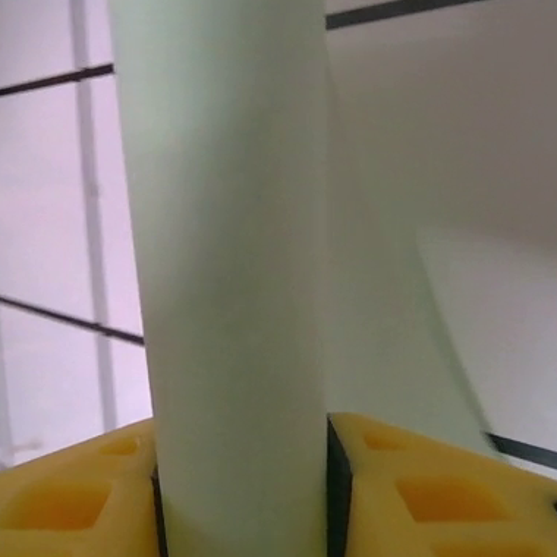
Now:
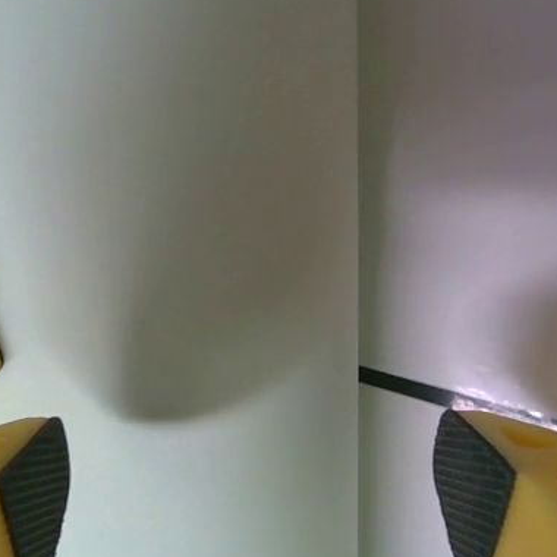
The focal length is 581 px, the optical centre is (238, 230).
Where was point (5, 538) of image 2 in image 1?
on the gripper
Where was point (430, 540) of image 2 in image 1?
out of view
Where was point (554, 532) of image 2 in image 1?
on the gripper
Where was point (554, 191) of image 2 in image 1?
out of view
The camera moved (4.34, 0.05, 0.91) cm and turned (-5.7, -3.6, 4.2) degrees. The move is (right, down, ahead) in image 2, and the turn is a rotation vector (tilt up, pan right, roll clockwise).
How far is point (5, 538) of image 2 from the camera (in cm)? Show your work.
In image 1: it moves with the camera, so can't triangulate
Depth ≈ 7.1 cm
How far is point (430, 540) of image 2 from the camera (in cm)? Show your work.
In image 1: out of view, so can't triangulate
Depth ≈ 12.2 cm
